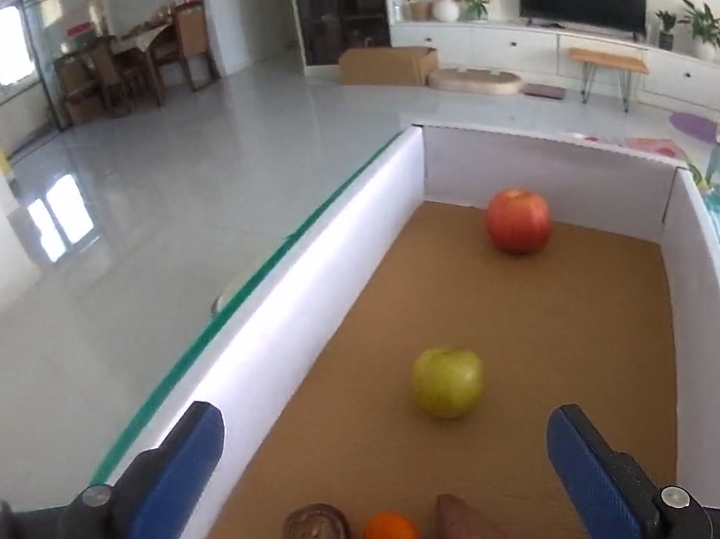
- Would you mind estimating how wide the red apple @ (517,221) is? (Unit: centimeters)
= 6.5
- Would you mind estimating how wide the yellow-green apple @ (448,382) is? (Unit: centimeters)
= 4.8
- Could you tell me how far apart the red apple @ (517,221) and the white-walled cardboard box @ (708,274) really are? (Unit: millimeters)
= 184
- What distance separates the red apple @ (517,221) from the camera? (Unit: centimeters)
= 38.0
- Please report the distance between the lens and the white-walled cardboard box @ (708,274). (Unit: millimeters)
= 245
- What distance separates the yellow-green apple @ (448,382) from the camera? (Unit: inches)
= 10.4
